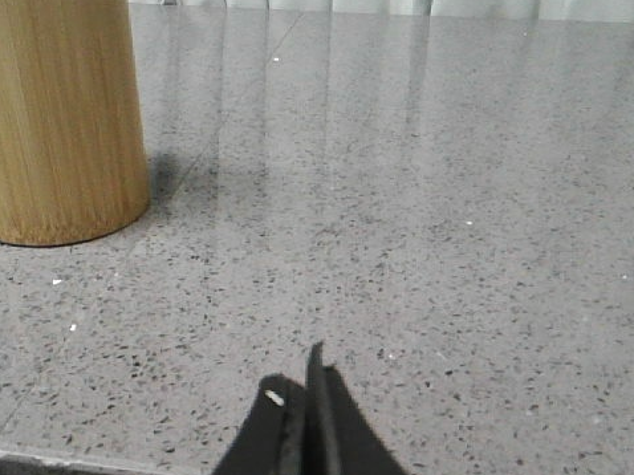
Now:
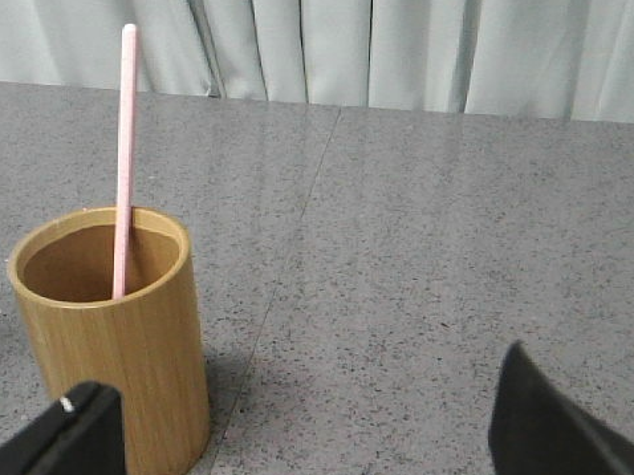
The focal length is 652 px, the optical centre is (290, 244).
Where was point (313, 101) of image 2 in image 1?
[274, 6]
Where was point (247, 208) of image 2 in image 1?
[200, 68]
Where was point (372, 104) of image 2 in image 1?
[335, 7]
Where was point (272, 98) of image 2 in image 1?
[231, 5]
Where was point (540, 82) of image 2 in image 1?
out of view
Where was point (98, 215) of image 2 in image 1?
out of view
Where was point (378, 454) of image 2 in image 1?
[342, 217]
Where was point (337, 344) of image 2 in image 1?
[297, 149]
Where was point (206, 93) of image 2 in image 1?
[161, 1]
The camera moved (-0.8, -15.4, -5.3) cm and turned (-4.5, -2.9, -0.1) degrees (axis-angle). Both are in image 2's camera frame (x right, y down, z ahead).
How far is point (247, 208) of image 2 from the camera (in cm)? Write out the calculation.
Match in image 1: (200, 68)
Lens distortion: small
With the camera's turn undone = (200, 68) rotated by (4.5, 2.9, 0.1) degrees = (232, 13)
Shift in y = 13 - 208 = -195 px
Pixels from centre = 13 - 244 = -231 px
Depth = (focal length * move down - pixels from centre * move ahead) / shift = (652 * (-15.4) - (-231) * (-5.3)) / (-195) = (-10040.8 - 1224.3) / (-195) = -11265.1 / (-195) = 57.8 cm
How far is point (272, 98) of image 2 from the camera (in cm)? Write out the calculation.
Match in image 1: (231, 5)
Lens distortion: small
With the camera's turn undone = (231, 5) rotated by (4.5, 2.9, 0.1) degrees = (263, -54)
Shift in y = -54 - 98 = -152 px
Pixels from centre = -54 - 244 = -298 px
Depth = (focal length * move down - pixels from centre * move ahead) / shift = (652 * (-15.4) - (-298) * (-5.3)) / (-152) = (-10040.8 - 1579.4) / (-152) = -11620.2 / (-152) = 76.4 cm
